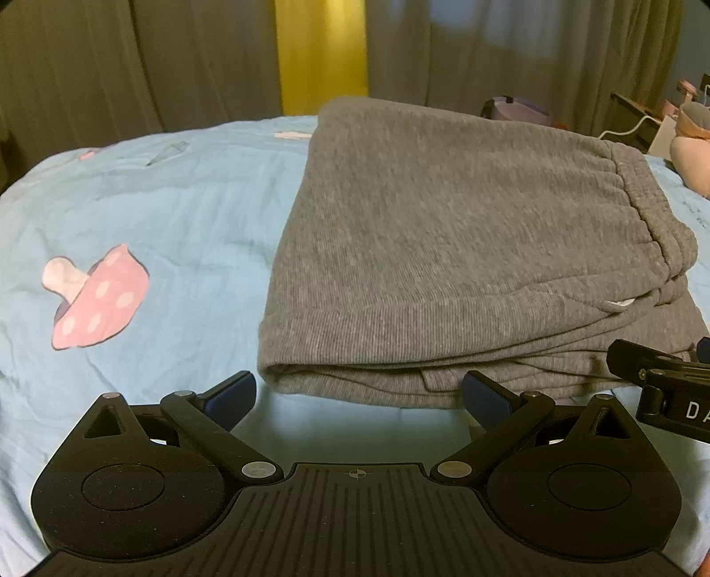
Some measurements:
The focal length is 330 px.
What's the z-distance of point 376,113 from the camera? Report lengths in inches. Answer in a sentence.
From the lens, point 376,113 is about 9.7 inches away.
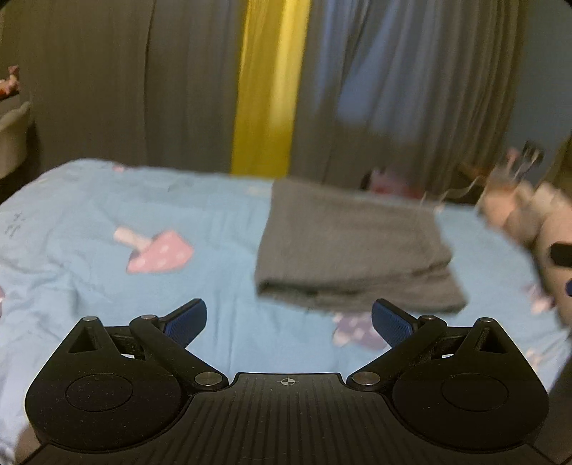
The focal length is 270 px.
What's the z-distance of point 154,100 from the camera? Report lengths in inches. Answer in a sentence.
From the lens, point 154,100 is about 42.4 inches away.
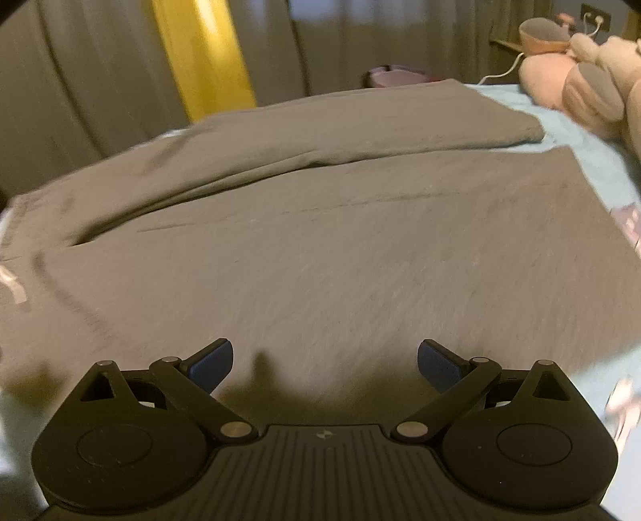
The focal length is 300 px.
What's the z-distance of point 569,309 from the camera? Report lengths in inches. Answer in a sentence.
From the lens, point 569,309 is about 6.9 inches away.
